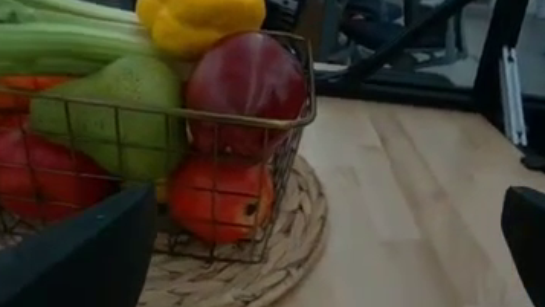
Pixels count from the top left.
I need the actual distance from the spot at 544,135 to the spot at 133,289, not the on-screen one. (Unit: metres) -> 0.817
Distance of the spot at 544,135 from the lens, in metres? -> 0.768
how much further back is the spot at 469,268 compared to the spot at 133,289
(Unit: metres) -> 0.307
